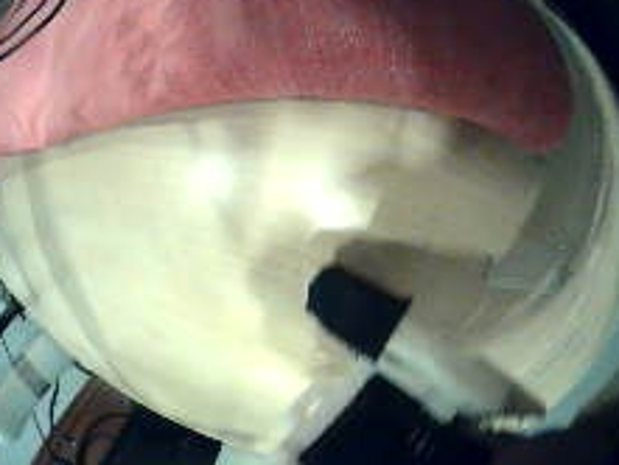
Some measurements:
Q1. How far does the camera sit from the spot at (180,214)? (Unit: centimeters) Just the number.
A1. 6.2

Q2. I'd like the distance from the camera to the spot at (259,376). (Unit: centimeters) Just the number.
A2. 9.4

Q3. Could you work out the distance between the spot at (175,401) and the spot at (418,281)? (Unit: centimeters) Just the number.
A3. 23.3

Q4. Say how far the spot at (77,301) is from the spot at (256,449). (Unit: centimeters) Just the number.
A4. 26.8

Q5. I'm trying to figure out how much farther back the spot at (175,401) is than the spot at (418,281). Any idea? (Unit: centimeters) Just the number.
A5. 7.4

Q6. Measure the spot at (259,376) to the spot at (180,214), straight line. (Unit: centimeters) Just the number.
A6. 9.1

